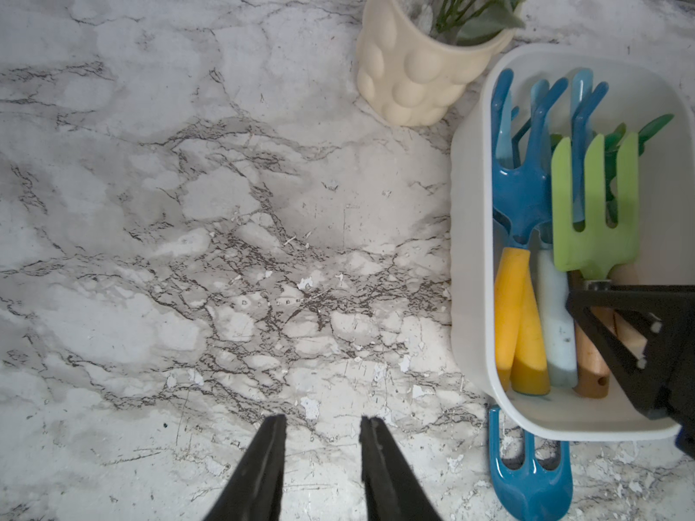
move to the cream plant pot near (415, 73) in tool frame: 61 millimetres right / 107 millimetres up / 162 millimetres forward
